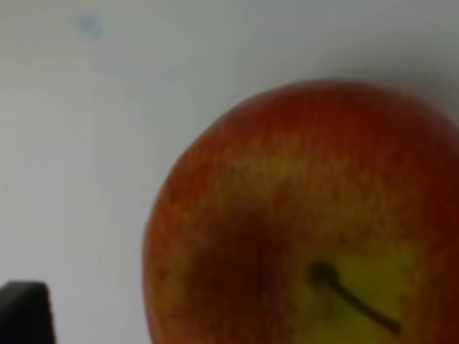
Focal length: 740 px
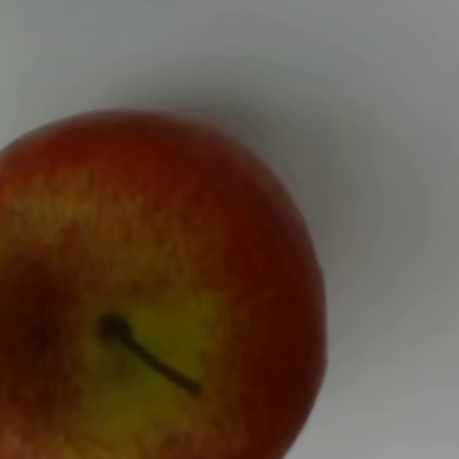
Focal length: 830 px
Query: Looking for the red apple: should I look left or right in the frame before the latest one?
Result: right
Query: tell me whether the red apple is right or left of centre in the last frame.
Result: left
